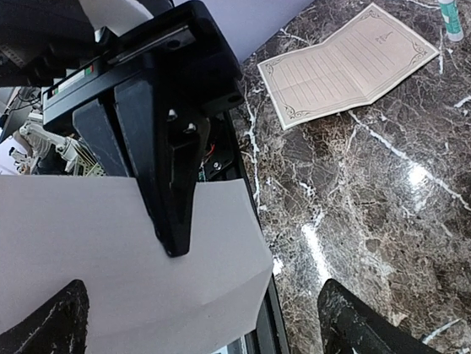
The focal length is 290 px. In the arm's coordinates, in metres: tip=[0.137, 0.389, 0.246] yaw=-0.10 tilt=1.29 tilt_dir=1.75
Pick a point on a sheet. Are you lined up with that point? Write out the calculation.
Sheet: pixel (337, 75)
Spot straight below the gripper: (369, 319)
Error right in the image ≈ 0.066 m (measured in the arm's xy plane; from this camera angle, the point appears left of the landing spot)
Error up in the image ≈ 0.329 m
Image right, in the arm's axes = (cos(yaw), sin(yaw)) = (cos(-0.10), sin(-0.10)) = (0.995, -0.100)
Image up, in the arm's axes = (-sin(yaw), cos(yaw)) = (0.100, 0.995)
Move = error right * image right + error up * image up = 0.066 * (0.995, -0.100) + 0.329 * (0.100, 0.995) = (0.099, 0.321) m
Goal = tip + move = (0.137, 0.389) + (0.099, 0.321) = (0.236, 0.710) m
Distance to move = sqrt(0.099^2 + 0.321^2) = 0.336 m
Lined up (within 0.02 m)? 0.336 >= 0.02, so no
